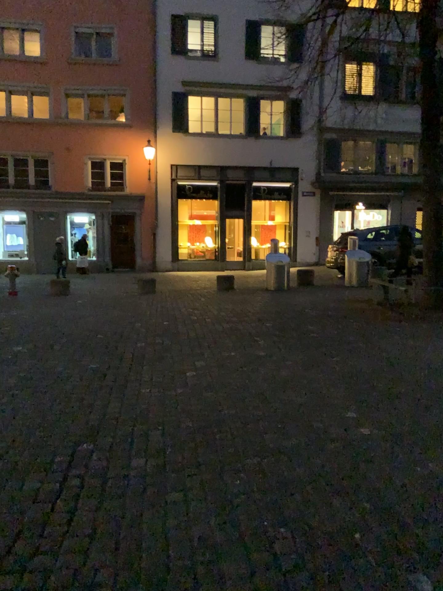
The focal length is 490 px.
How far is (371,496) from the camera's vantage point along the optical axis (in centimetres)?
235

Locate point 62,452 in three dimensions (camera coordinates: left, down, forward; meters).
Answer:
(0.92, 0.95, 2.85)

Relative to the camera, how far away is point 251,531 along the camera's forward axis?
2094 mm

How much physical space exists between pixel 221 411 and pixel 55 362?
2.03 metres

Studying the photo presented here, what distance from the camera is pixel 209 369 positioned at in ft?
14.9

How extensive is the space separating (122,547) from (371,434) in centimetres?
174

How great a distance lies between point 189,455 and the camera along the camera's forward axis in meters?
2.81

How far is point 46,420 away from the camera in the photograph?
3.33 meters

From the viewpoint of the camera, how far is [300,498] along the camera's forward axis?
7.66ft

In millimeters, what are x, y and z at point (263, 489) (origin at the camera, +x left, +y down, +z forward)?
(-210, 992, 2420)

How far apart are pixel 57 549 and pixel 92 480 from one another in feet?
1.83

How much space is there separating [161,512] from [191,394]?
162 centimetres

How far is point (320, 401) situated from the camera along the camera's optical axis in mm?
3662

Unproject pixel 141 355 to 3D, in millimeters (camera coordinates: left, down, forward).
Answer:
(812, 677, 4973)

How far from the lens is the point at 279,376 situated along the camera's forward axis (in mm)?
4309

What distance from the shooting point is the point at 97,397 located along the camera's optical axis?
379 cm

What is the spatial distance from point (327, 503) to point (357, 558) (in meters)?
0.38
